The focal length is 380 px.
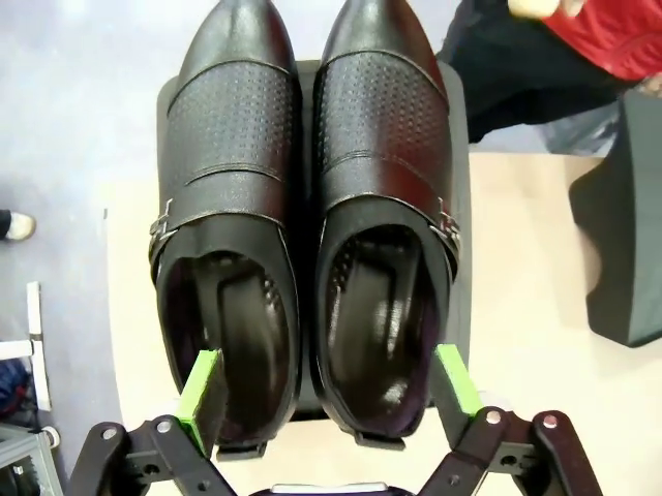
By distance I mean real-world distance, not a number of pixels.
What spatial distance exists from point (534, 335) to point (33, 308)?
63.60 inches

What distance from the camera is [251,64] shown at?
0.617 feet

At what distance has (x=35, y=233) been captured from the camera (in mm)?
1211

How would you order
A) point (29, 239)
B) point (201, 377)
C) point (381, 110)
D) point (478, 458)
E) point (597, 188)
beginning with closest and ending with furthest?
point (478, 458) < point (201, 377) < point (381, 110) < point (597, 188) < point (29, 239)

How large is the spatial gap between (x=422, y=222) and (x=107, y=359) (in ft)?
4.514

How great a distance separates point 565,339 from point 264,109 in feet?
1.182

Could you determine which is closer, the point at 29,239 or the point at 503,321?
the point at 503,321

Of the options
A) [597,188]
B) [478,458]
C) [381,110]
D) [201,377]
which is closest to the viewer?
[478,458]

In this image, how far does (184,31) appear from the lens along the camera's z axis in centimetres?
134.2

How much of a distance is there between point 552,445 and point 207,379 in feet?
0.379

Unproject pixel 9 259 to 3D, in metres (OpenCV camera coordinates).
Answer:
(-1.374, 0.026, 1.187)

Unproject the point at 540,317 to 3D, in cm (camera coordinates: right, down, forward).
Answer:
(21.4, 6.5, 33.7)

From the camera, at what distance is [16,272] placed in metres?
1.182

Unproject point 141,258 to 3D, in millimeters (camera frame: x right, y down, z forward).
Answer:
(-182, 5, 331)

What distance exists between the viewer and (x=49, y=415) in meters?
1.101

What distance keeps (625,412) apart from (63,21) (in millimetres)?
2520

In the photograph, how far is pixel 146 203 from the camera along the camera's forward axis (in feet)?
1.110

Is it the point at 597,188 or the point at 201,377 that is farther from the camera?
the point at 597,188

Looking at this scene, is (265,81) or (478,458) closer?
(478,458)

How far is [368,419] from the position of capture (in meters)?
0.167

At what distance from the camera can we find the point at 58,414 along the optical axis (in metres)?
1.108

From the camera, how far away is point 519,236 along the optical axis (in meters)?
0.348

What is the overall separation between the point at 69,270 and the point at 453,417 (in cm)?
150.2
